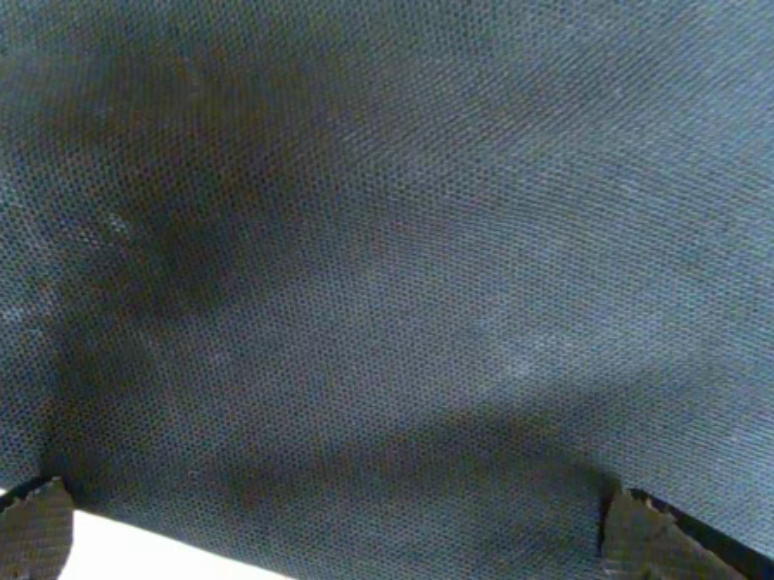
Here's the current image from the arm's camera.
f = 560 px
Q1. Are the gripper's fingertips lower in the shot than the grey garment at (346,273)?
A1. yes

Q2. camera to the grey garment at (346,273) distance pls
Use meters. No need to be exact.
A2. 0.10 m

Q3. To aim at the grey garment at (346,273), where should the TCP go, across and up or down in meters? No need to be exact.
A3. right 0.00 m, up 0.03 m

